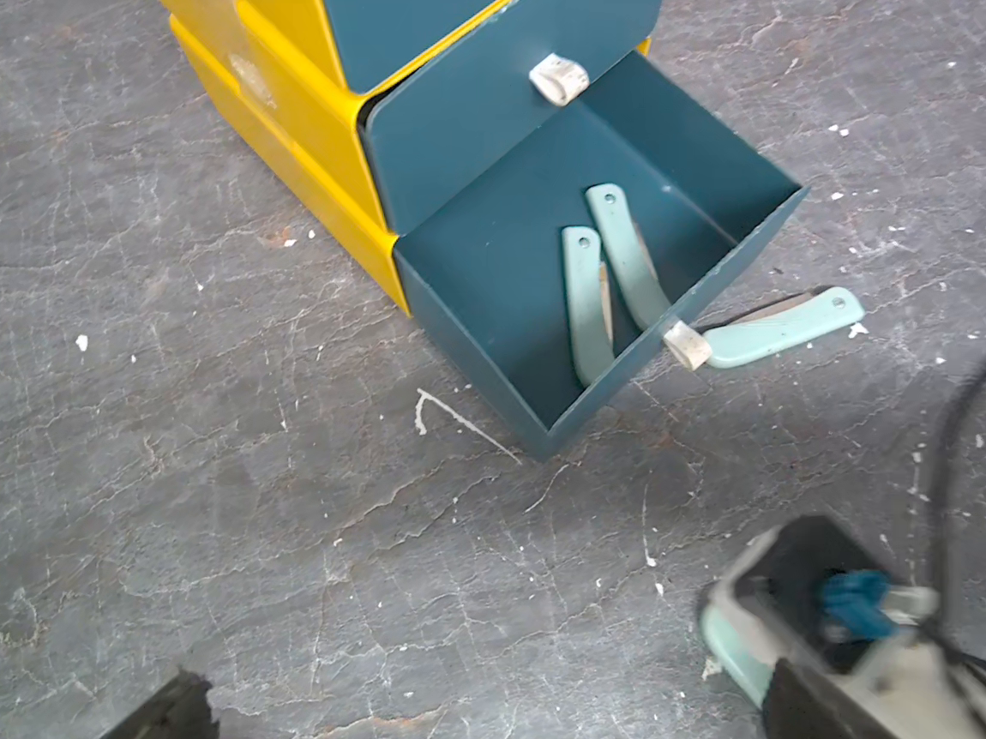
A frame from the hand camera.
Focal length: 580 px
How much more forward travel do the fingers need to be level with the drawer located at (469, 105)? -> 19.9 cm.
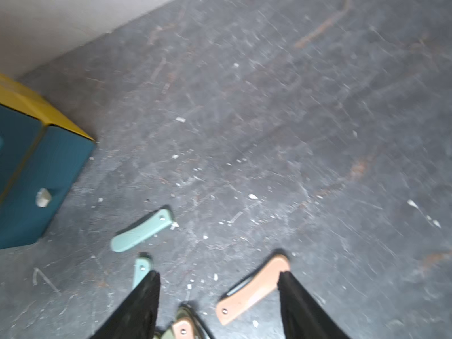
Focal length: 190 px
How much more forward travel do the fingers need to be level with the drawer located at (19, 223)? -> 14.5 cm.
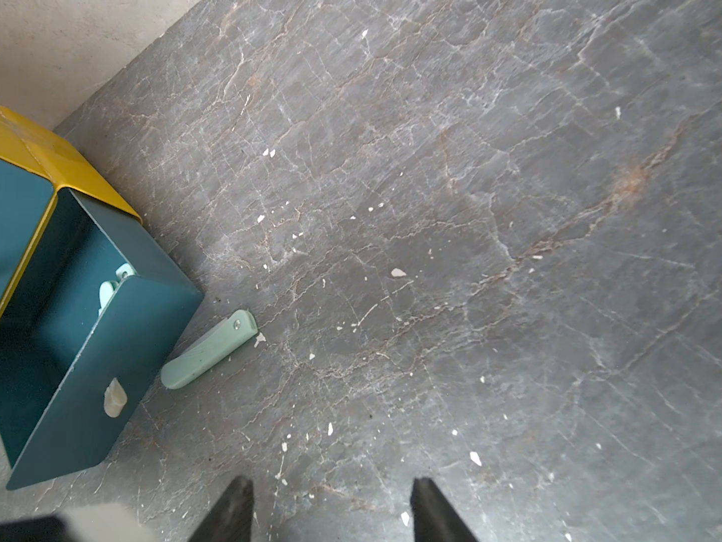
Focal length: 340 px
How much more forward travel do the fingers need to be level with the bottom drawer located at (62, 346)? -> 22.7 cm.
